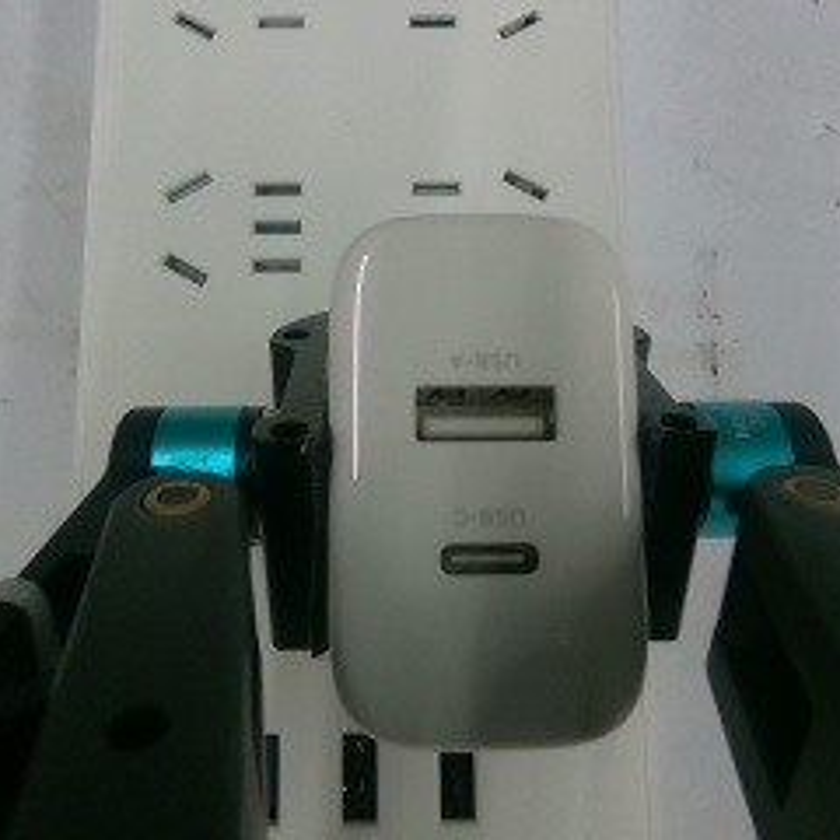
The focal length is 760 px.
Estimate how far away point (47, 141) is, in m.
0.153
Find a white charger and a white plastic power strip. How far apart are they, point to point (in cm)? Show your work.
White charger: at (488, 512), depth ~ 8.3 cm
White plastic power strip: at (306, 117), depth ~ 12.3 cm
Difference in the image plane ~ 6.4 cm
Depth difference = 12.3 - 8.3 = 4.0 cm
Straight-line distance = sqrt(difference in the image plane**2 + depth difference**2) = sqrt(6.4**2 + 4.0**2) = 7.5 cm
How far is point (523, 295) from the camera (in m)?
0.088
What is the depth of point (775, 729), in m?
0.070
